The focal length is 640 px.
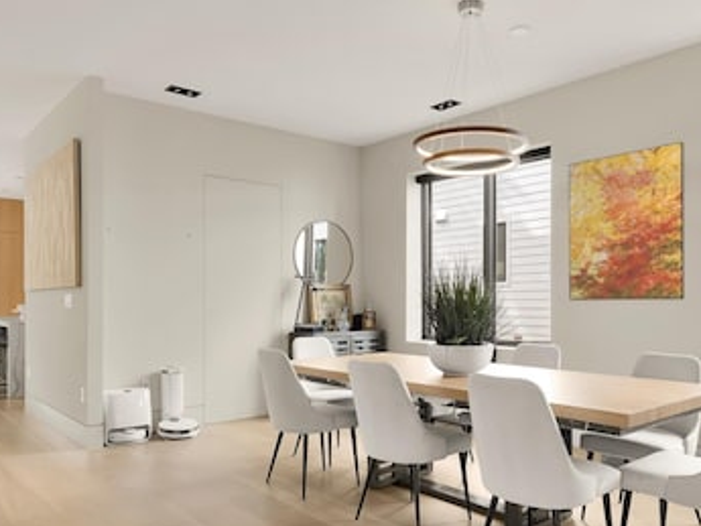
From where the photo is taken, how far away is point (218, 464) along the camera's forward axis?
167 inches

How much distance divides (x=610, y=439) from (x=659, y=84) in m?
2.63

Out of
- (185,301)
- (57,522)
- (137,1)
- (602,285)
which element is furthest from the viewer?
(185,301)

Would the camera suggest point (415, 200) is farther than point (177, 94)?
Yes

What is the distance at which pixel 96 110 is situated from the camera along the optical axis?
495 cm

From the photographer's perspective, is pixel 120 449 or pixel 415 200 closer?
pixel 120 449

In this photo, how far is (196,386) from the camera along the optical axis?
5565mm

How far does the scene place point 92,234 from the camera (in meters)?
4.90

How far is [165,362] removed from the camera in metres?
5.42

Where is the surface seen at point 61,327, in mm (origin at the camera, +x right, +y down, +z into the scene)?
(-2421, 564, 5431)

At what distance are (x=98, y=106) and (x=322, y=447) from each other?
9.97ft

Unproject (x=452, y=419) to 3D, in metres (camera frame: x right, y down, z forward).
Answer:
(0.60, 0.93, 3.66)

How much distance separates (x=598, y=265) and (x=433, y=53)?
190 cm

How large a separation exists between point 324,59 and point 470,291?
214cm

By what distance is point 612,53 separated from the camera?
171 inches

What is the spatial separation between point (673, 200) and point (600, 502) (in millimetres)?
2080

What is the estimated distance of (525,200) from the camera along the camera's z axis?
5.46 meters

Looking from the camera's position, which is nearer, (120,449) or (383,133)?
(120,449)

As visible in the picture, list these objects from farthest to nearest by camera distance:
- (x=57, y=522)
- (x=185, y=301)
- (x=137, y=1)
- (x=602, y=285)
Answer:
(x=185, y=301), (x=602, y=285), (x=137, y=1), (x=57, y=522)

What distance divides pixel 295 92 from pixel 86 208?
185cm

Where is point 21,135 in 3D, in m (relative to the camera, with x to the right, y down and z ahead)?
(-3.31, -1.26, 6.71)

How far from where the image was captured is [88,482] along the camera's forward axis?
3856 mm

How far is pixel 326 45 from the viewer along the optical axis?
4.28 m
